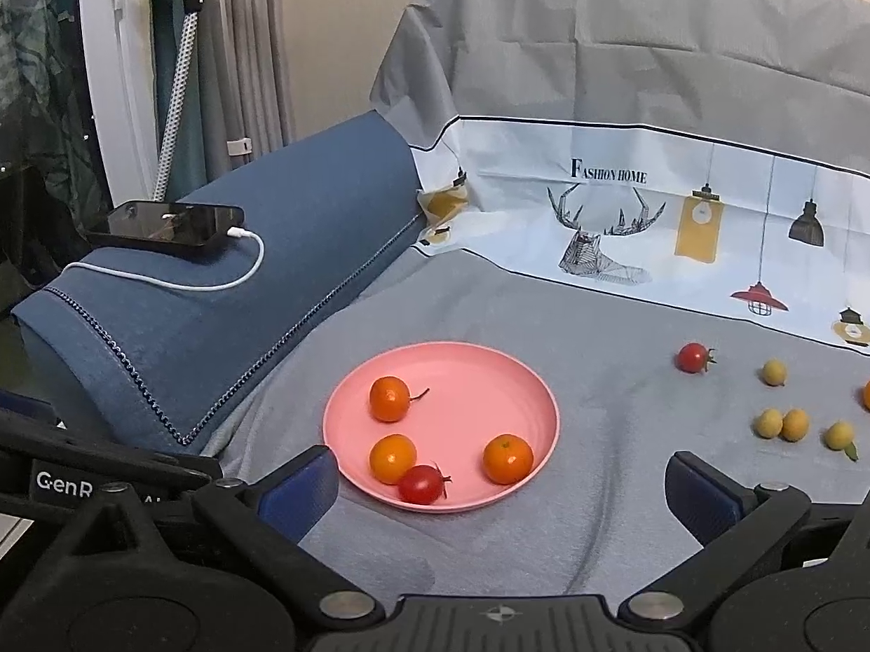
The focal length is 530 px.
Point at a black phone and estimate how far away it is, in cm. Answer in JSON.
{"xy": [165, 226], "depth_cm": 40.5}
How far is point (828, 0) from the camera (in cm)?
56.2
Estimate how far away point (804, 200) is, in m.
0.675
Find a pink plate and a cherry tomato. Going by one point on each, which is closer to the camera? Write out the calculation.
Pink plate: pixel (465, 366), depth ≈ 51.2 cm
Cherry tomato: pixel (422, 484), depth ≈ 37.4 cm
Compare the depths: 37.4 < 51.2
Answer: cherry tomato
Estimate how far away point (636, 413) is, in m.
0.476
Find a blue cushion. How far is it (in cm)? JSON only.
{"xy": [226, 309], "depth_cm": 41.4}
